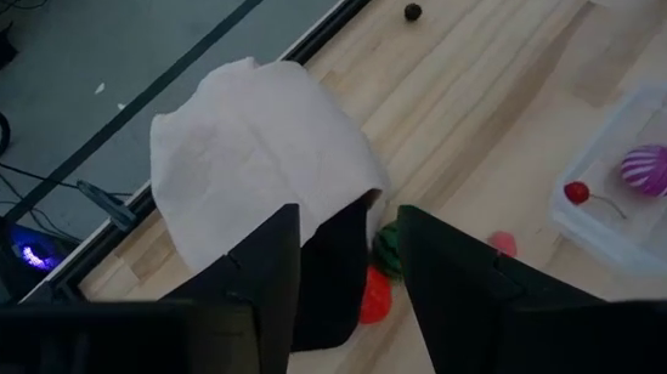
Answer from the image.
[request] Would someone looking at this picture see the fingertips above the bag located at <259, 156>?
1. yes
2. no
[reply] 2
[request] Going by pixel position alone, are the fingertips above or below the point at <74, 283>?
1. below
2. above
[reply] 2
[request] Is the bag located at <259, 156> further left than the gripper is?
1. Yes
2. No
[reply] 1
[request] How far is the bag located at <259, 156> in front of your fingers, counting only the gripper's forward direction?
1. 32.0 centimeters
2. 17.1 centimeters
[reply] 2
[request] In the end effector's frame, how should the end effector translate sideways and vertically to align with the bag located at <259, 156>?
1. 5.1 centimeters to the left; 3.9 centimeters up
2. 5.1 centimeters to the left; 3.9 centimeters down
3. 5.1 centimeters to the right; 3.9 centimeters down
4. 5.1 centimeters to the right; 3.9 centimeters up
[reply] 2
